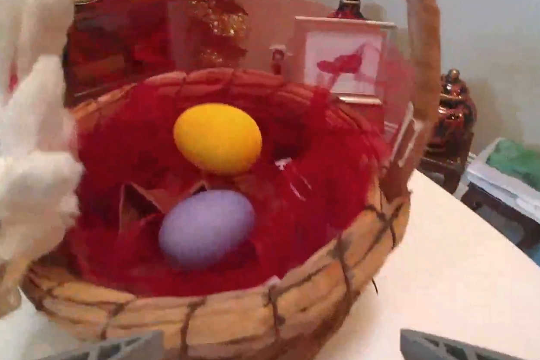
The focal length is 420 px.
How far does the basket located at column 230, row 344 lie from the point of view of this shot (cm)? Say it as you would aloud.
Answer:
eighteen centimetres
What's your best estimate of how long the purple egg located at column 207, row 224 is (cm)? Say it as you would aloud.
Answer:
five centimetres
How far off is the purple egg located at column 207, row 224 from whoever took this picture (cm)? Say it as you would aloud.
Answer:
twenty-one centimetres
